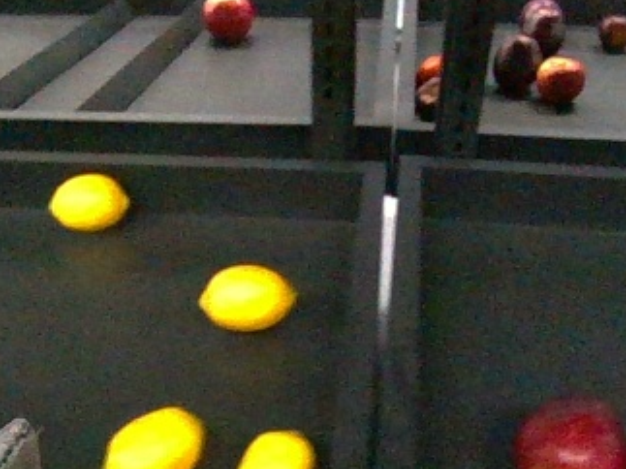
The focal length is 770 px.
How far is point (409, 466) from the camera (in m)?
0.53
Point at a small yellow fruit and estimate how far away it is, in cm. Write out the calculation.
Location: (156, 450)
Opposite edges: (107, 450), (200, 450)
Apparent size = 200 − 107 = 93 px
Actual size ≈ 7.2 cm
Distance = focal length × actual size / apparent size = 770 × 7.2 / 93 = 59.6 cm
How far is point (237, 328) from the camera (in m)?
0.77
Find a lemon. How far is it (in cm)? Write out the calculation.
Location: (249, 299)
Opposite edges: (200, 297), (295, 297)
Apparent size = 295 − 200 = 95 px
Actual size ≈ 9.5 cm
Distance = focal length × actual size / apparent size = 770 × 9.5 / 95 = 77.0 cm
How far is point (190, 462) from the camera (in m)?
0.61
